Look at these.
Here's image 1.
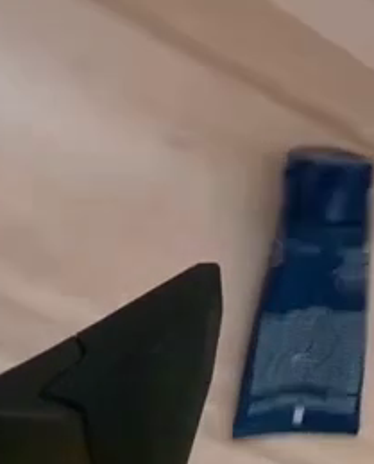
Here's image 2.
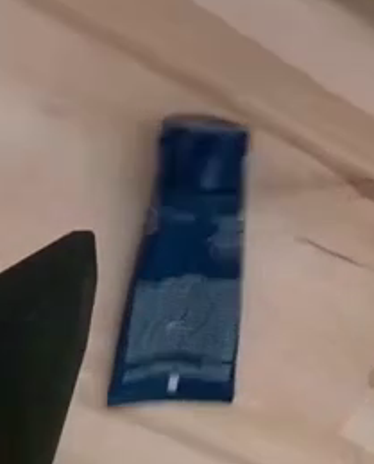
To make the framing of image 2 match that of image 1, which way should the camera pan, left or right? left
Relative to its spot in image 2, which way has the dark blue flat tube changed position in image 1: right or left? right
